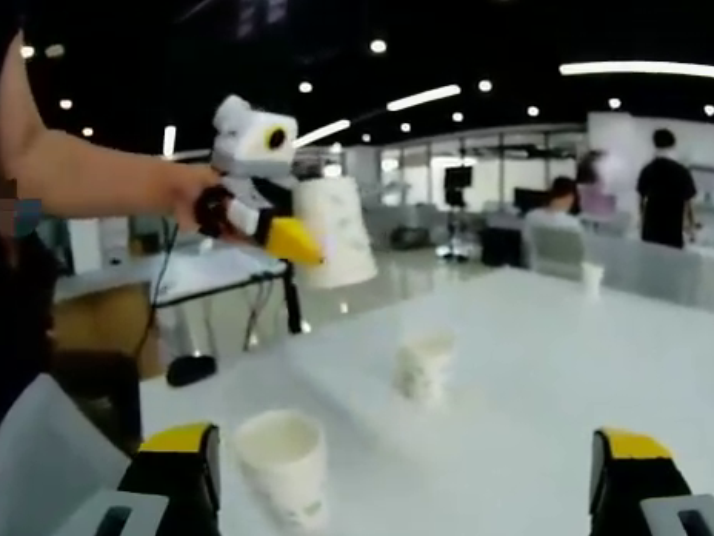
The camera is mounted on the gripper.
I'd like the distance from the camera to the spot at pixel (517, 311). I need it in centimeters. 70.8
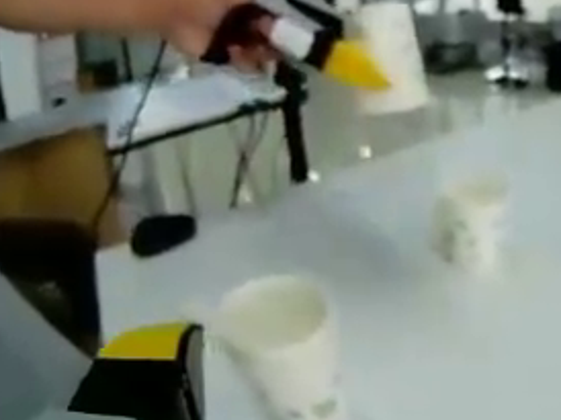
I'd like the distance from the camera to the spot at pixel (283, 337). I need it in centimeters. 29.1
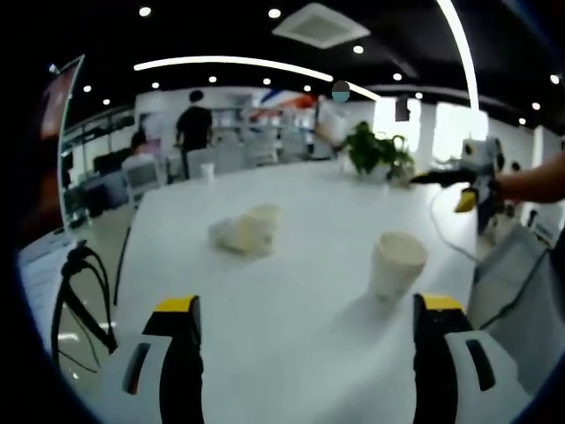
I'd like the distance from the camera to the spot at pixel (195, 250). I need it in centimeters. 35.4
